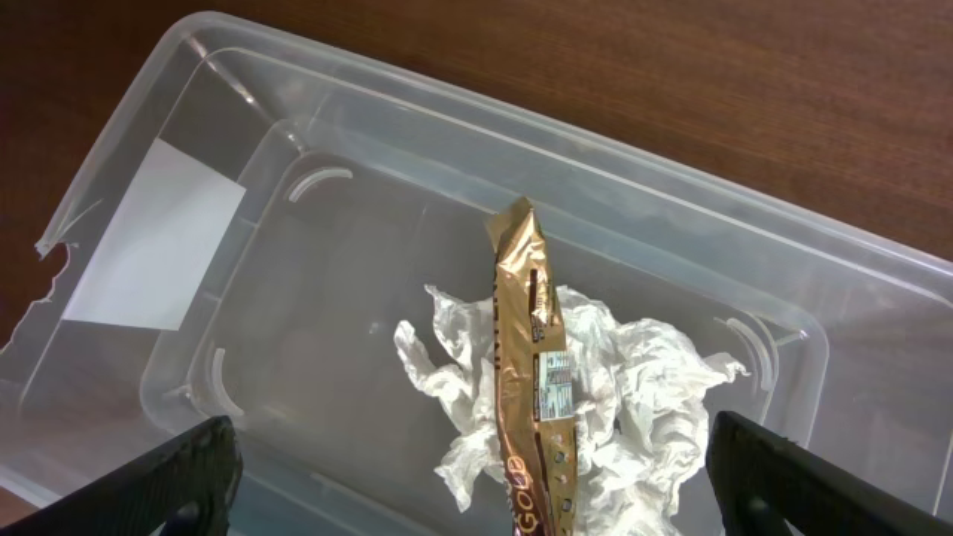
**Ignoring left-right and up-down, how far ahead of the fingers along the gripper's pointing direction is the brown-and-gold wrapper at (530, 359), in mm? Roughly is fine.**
Around 101 millimetres

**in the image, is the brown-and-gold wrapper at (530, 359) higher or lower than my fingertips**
Higher

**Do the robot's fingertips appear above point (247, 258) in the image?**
No

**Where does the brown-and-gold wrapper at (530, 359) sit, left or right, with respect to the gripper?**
Right

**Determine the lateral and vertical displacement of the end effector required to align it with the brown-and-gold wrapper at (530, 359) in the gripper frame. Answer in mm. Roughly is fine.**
Right 24 millimetres, down 56 millimetres

